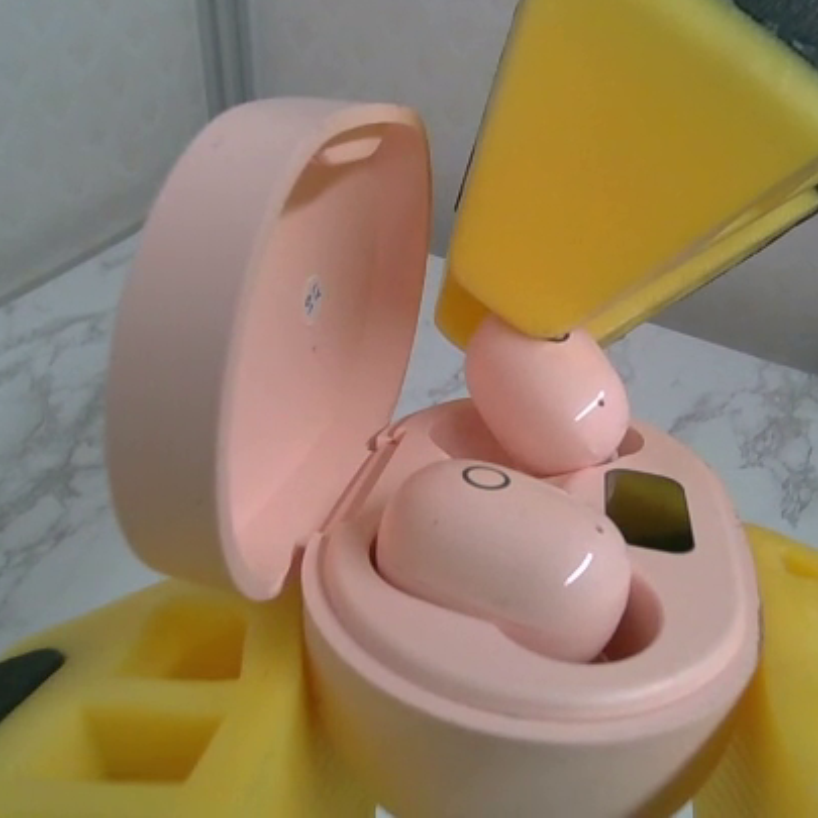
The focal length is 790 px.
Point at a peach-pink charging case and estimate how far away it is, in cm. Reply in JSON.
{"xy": [269, 312], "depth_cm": 6.7}
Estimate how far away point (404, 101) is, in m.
0.76
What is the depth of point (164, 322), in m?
0.05
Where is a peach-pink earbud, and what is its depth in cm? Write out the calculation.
Location: (479, 540)
Endpoints: (391, 499), (625, 606)
Size in the image = √((625 - 391)² + (606 - 499)²) = 257 px
Physical size ≈ 2.0 cm
Depth = focal length · physical size / size in the image = 790 · 2.0 / 257 = 6.1 cm
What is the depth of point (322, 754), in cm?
6.1
